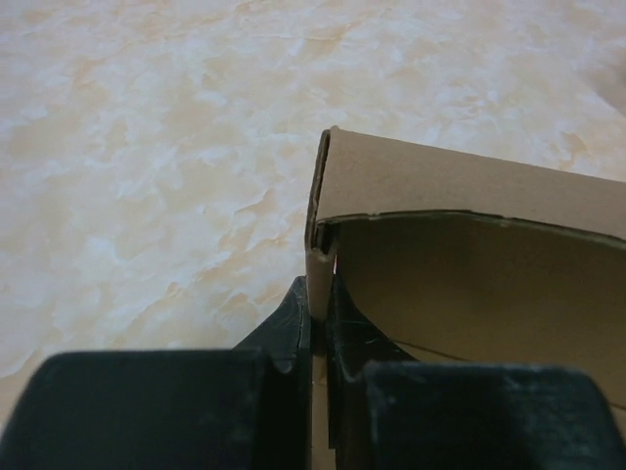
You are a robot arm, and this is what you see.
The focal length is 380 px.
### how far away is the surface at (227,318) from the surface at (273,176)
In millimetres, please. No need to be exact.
roughly 95 mm

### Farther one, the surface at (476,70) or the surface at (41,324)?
Farther: the surface at (476,70)

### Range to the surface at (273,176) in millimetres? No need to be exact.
The camera is 244 mm from the surface at (273,176).

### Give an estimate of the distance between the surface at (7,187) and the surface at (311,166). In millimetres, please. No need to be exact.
Around 195 mm.

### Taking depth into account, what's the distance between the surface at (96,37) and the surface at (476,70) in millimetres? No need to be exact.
Best guess: 322 mm.

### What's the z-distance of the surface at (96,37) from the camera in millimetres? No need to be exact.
Roughly 327 mm from the viewpoint.

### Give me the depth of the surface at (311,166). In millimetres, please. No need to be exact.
The surface at (311,166) sits about 248 mm away.

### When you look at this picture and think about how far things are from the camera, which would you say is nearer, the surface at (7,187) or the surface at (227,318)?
That would be the surface at (227,318).

